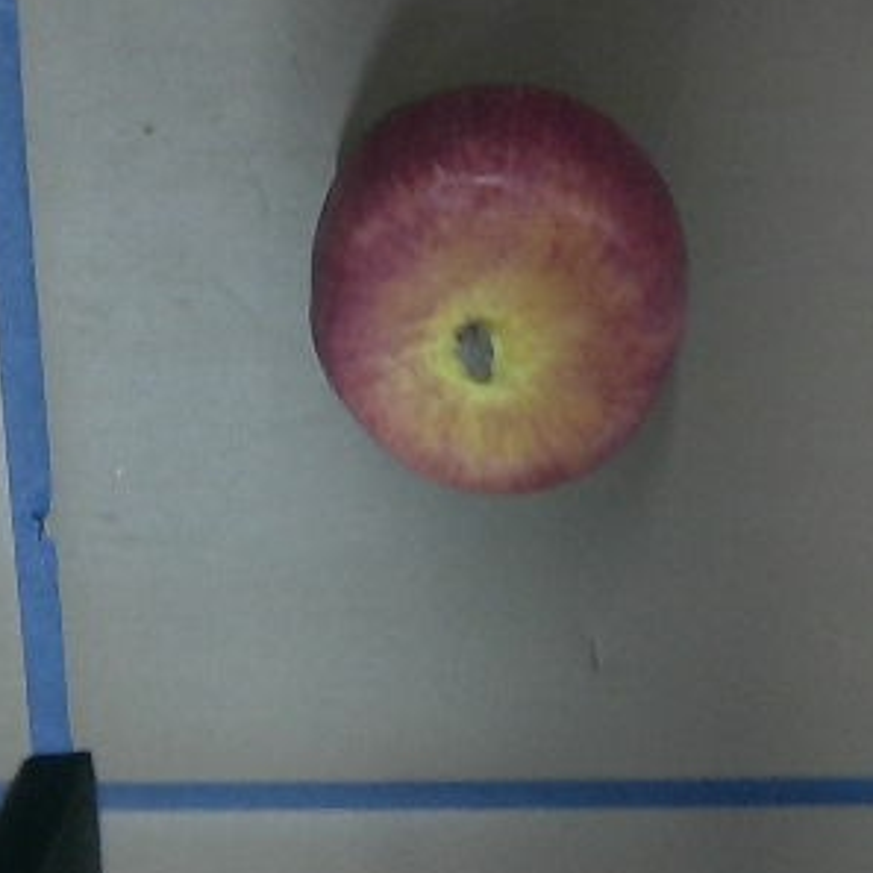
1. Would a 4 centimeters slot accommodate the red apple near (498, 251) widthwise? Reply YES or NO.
NO
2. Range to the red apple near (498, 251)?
0.243 meters
